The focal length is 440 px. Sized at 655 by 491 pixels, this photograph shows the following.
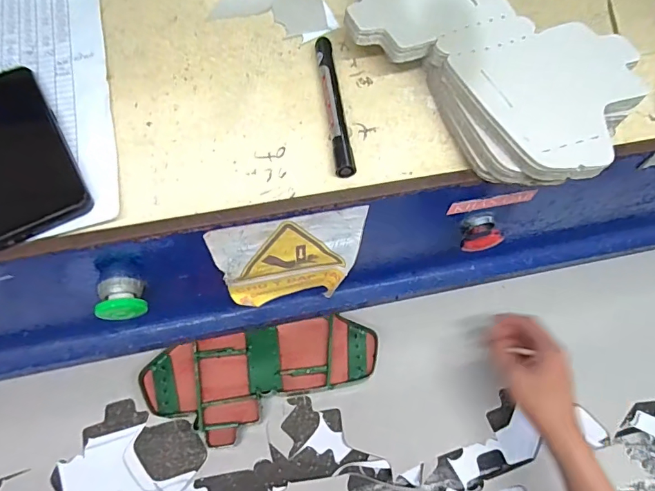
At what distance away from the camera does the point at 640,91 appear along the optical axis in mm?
342

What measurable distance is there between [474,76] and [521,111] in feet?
0.152

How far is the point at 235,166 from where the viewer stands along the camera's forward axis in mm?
355

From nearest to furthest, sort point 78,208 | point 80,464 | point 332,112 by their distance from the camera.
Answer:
point 78,208, point 332,112, point 80,464

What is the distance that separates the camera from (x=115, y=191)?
33.8cm

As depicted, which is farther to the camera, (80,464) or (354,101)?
(80,464)

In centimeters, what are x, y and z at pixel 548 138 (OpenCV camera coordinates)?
(15.9, -7.7, 31.5)

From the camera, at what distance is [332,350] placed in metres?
0.574

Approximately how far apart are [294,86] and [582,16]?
0.304 metres

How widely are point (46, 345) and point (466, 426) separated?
0.503m

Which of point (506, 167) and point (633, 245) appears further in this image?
point (633, 245)

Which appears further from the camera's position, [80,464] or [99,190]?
[80,464]

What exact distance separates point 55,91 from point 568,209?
490 mm

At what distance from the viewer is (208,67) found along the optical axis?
1.320ft

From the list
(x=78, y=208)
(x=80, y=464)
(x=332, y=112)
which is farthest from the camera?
(x=80, y=464)

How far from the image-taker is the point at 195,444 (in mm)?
549

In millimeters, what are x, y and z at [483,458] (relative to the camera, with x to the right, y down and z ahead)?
(196, 268, 548)

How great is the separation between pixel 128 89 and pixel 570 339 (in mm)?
779

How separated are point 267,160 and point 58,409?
444mm

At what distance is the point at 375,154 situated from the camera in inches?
14.39

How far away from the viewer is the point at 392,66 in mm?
406

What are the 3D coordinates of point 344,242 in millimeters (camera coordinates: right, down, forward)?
(15, -3, 396)

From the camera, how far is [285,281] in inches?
18.07
